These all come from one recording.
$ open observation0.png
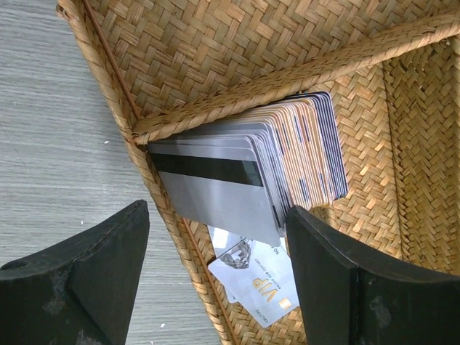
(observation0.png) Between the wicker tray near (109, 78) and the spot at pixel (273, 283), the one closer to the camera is the wicker tray near (109, 78).
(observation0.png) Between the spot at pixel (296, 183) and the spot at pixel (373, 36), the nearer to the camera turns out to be the spot at pixel (296, 183).
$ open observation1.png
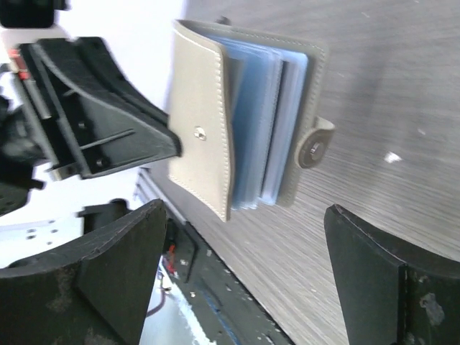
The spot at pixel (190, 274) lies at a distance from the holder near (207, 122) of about 381 millimeters.
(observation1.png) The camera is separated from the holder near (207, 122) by 167 millimeters.
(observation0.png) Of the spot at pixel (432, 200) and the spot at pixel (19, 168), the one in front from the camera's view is the spot at pixel (19, 168).
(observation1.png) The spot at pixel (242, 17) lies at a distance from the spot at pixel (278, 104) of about 346 millimeters.
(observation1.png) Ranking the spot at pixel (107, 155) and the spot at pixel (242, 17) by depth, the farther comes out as the spot at pixel (242, 17).
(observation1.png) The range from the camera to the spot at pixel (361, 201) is 245 millimeters.
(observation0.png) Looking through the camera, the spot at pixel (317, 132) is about 143 millimeters away.
